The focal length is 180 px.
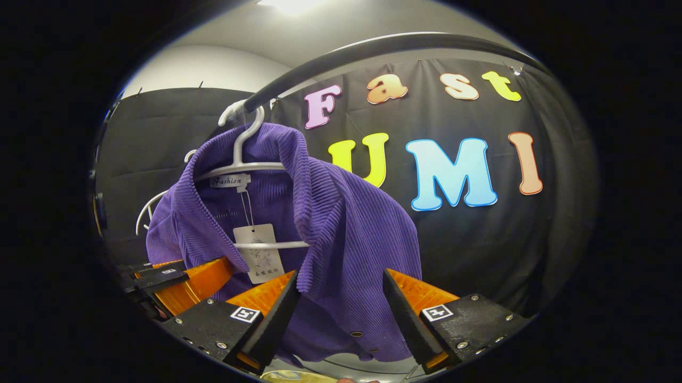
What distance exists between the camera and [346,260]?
16.4 cm

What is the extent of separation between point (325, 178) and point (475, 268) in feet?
2.453

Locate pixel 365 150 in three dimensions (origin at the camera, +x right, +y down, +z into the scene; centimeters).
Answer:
(10.7, -24.3, 77.1)

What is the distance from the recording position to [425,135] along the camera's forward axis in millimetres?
623

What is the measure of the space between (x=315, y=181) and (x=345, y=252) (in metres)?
0.086

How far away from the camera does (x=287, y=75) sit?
0.104 m

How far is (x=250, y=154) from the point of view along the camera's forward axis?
16.6cm

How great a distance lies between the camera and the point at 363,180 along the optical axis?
0.602 ft

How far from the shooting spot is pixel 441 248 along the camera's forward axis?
21.85 inches

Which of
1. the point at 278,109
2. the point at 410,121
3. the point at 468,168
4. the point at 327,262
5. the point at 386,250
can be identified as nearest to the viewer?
the point at 327,262

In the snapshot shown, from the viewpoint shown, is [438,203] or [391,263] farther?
[438,203]

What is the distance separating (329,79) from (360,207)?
1.174 metres

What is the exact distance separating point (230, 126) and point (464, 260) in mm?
820

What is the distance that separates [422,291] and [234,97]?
161.4 centimetres

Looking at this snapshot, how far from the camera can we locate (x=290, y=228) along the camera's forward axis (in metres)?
0.185

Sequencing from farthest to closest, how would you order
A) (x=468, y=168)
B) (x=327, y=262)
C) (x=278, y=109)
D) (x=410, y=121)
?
(x=278, y=109)
(x=410, y=121)
(x=468, y=168)
(x=327, y=262)

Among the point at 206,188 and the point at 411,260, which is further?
the point at 411,260

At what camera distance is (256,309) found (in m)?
0.071

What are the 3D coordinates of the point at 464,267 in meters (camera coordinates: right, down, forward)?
(0.498, 0.335, 0.501)

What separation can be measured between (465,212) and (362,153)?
54.4 cm

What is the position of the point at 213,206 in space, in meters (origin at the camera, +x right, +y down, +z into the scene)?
(-0.157, 0.014, 0.162)

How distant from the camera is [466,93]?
0.509 m
